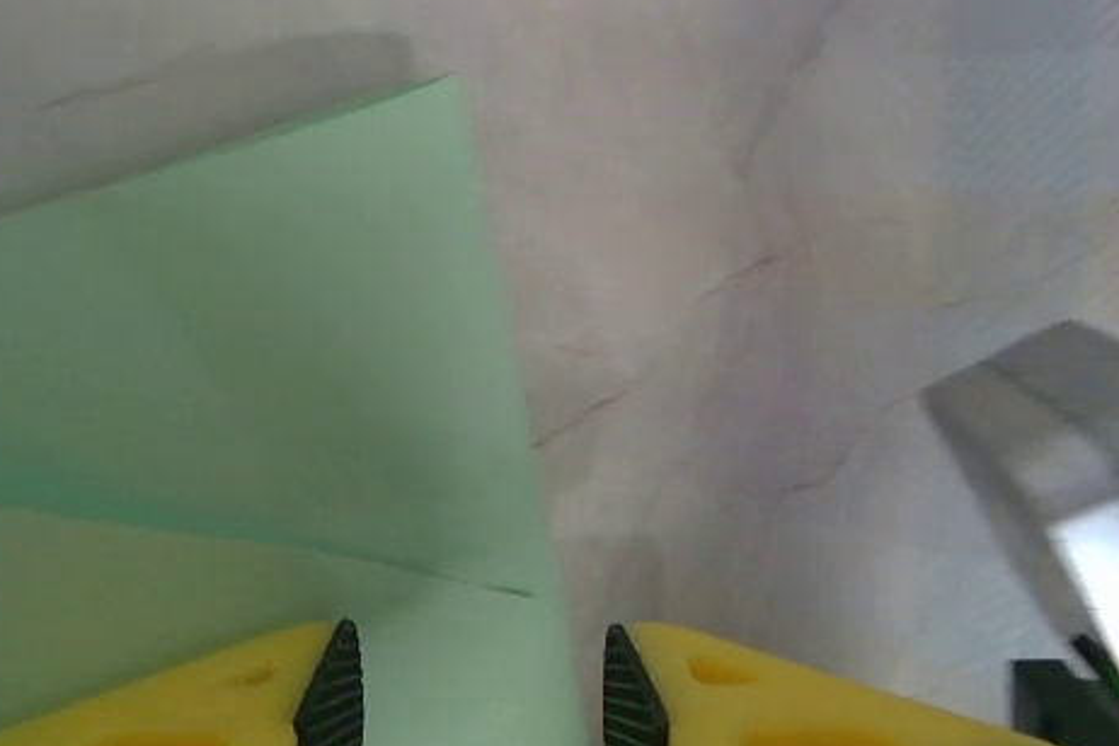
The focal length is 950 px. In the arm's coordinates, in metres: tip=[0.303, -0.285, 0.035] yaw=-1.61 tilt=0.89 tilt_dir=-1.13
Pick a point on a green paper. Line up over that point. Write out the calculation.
Green paper: at (197, 359)
Where the gripper would land: (376, 630)
Offset right in the picture: about -0.020 m
Offset up in the picture: about 0.032 m
Picture right, in the arm's axes = (cos(yaw), sin(yaw)) = (cos(-1.61), sin(-1.61)) = (-0.039, -0.999)
Picture up, in the arm's axes = (-sin(yaw), cos(yaw)) = (0.999, -0.039)
Move = offset right * picture right + offset up * picture up = -0.020 * (-0.039, -0.999) + 0.032 * (0.999, -0.039) = (0.033, 0.019) m
Goal = tip + move = (0.303, -0.285) + (0.033, 0.019) = (0.336, -0.266) m
Distance to move = sqrt(0.033^2 + 0.019^2) = 0.038 m
Lined up before moving (within 0.02 m)? 0.038 >= 0.02, so no
